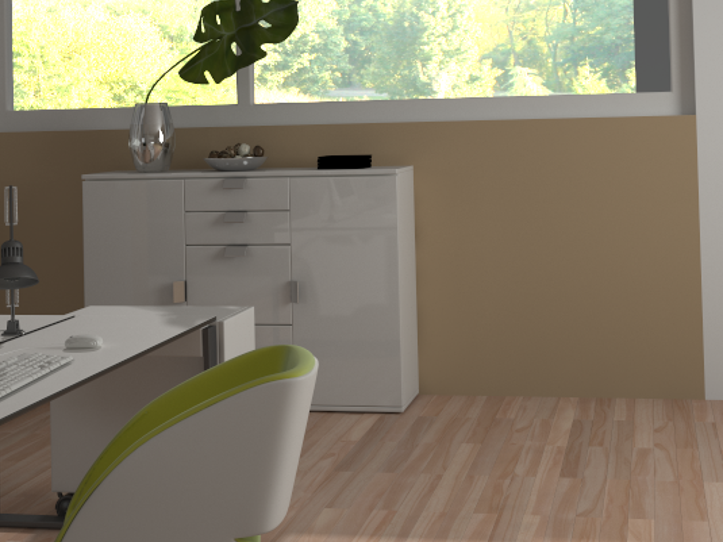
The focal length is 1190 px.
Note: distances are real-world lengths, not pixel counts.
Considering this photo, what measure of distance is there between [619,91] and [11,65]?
10.3ft

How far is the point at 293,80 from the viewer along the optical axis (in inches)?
232

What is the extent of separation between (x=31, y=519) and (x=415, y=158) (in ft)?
7.93

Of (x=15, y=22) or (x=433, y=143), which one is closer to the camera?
(x=433, y=143)

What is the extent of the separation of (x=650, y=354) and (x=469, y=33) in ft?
5.70

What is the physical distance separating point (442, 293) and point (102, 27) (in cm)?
223

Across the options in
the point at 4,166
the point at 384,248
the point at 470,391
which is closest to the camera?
the point at 384,248

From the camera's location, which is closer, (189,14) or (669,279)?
(669,279)

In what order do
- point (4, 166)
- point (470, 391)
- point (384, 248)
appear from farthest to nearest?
point (4, 166) > point (470, 391) > point (384, 248)

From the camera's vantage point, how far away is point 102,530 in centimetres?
254

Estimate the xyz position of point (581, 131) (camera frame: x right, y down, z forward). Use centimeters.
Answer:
(103, -64, 548)

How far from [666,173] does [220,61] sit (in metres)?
2.16

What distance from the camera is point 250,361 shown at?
286 centimetres

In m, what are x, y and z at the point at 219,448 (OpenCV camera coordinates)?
(-0.29, 0.35, 2.54)

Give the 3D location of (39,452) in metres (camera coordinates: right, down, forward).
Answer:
(-1.31, 0.72, 5.12)

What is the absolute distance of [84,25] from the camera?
6.13 meters

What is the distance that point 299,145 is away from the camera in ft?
19.1

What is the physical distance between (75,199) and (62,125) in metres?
0.40

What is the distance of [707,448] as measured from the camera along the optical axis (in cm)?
477

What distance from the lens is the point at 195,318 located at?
398 cm

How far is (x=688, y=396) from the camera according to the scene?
218 inches

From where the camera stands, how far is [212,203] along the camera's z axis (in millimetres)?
5566

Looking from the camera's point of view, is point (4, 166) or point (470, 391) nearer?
point (470, 391)
